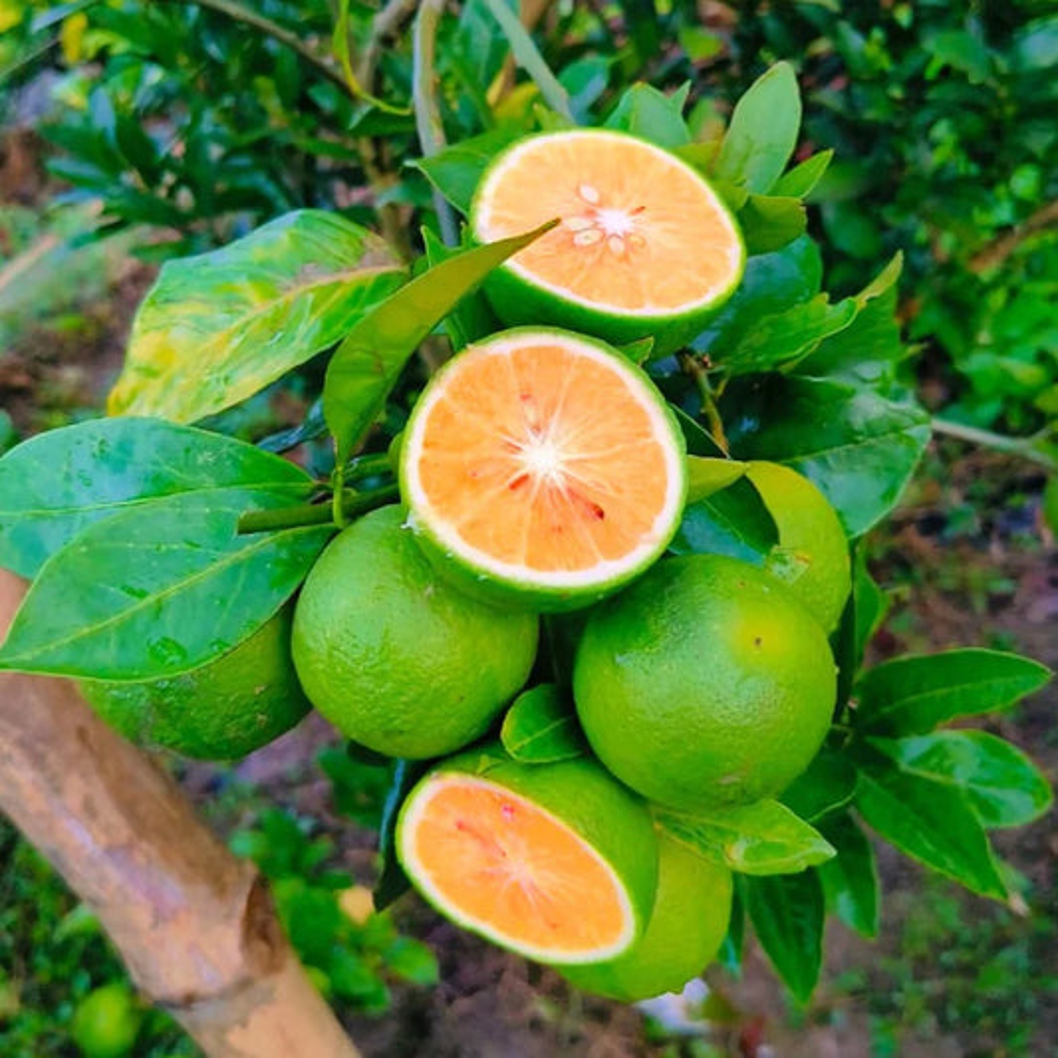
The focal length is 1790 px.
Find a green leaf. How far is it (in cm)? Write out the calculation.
Position in the image: (249, 314)
Opposite edges: (110, 397), (380, 239)
Apparent size = sqrt((380 - 110)^2 + (397 - 239)^2) = 313 px
Physical size: about 8.6 cm
Depth = focal length * physical size / apparent size = 1790 * 8.6 / 313 = 49.2 cm
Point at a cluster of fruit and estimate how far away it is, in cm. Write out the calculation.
Position in the image: (600, 578)
Opposite edges: (552, 959), (588, 132)
Apparent size = sqrt((588 - 552)^2 + (959 - 132)^2) = 828 px
Physical size: about 19.4 cm
Depth = focal length * physical size / apparent size = 1790 * 19.4 / 828 = 41.9 cm
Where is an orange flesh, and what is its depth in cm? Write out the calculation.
Position in the image: (614, 223)
Opposite edges: (493, 181), (737, 266)
Apparent size = sqrt((737 - 493)^2 + (266 - 181)^2) = 258 px
Physical size: about 6.4 cm
Depth = focal length * physical size / apparent size = 1790 * 6.4 / 258 = 44.4 cm
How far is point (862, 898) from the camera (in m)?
0.578
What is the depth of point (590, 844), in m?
0.419
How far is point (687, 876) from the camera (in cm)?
46.2
